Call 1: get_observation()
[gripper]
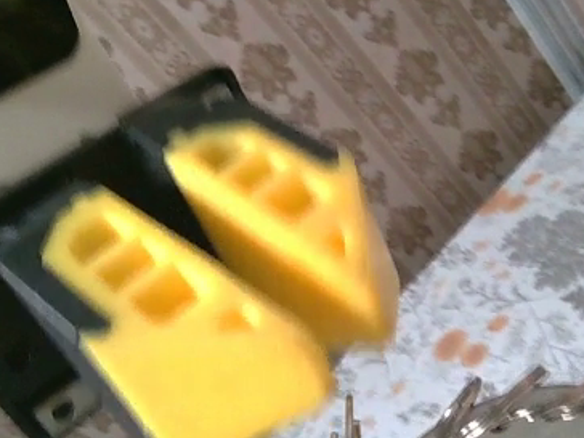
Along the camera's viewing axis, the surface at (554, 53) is 0.837 m out.
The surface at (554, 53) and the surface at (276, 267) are 0.829 m apart.
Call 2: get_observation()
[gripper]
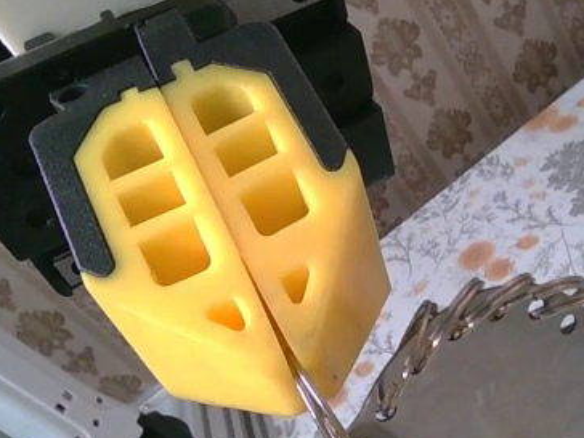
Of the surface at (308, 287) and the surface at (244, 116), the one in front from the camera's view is the surface at (308, 287).
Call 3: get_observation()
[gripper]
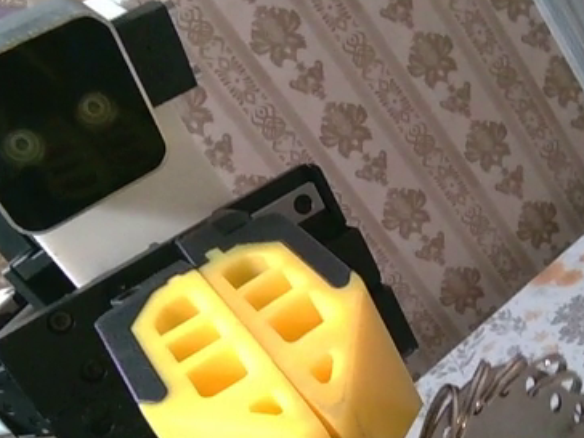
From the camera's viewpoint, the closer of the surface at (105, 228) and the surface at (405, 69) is the surface at (105, 228).
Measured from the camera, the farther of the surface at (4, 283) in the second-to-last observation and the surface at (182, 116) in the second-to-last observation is the surface at (4, 283) in the second-to-last observation.
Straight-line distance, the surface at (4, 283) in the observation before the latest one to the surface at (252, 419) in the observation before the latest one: 0.346 m.
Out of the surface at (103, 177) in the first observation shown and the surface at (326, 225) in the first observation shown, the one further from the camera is the surface at (103, 177) in the first observation shown.
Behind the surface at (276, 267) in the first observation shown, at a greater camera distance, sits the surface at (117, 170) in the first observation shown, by 0.028 m.
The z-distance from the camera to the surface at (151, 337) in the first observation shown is 0.103 m.
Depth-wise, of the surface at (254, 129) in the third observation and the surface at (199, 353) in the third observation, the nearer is the surface at (199, 353) in the third observation.
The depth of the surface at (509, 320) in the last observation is 0.739 m.
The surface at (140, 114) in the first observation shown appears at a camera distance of 0.158 m.
